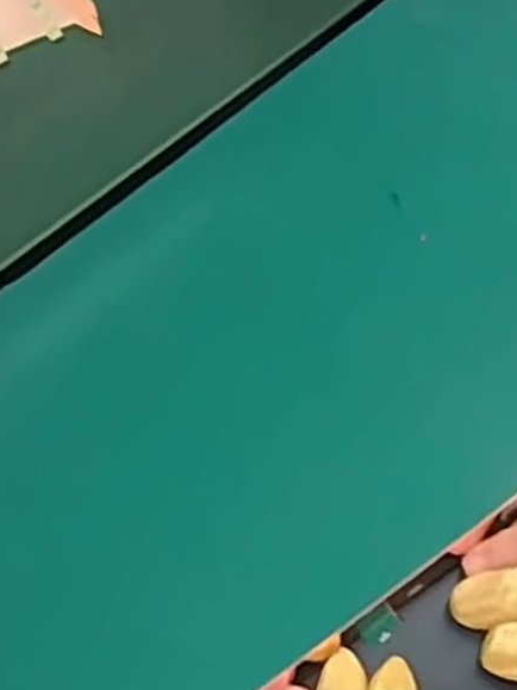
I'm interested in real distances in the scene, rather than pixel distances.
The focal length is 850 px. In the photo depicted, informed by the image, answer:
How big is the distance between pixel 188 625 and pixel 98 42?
33.1cm

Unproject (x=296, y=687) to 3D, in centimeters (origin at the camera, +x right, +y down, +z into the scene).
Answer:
(1.3, 11.1, 28.8)

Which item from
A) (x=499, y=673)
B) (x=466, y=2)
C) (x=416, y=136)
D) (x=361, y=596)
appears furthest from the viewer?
(x=466, y=2)

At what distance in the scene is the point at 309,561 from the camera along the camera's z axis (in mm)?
372

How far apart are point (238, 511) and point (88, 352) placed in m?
0.097

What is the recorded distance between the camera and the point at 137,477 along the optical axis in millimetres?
382

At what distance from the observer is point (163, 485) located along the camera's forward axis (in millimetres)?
382

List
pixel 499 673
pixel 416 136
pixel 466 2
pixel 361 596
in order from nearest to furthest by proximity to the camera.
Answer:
1. pixel 499 673
2. pixel 361 596
3. pixel 416 136
4. pixel 466 2

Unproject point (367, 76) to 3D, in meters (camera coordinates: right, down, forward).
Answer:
(0.058, -0.142, 0.435)

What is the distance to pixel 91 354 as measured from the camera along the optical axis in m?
0.383

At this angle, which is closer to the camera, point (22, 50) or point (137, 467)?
point (137, 467)

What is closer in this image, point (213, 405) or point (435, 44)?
point (213, 405)

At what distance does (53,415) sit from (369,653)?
0.170m

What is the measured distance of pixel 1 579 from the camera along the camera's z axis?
362mm

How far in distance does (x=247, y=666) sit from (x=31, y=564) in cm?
9.8

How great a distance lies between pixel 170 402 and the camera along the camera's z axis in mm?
385

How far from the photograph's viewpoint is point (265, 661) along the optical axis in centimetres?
36.1

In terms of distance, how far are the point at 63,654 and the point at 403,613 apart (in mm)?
141

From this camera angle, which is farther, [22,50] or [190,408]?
[22,50]

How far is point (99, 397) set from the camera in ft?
1.254

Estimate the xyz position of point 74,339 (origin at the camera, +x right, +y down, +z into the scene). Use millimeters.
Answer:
(-81, -3, 384)

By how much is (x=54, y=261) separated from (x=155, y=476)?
4.16 inches

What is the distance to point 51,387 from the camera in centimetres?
38.2
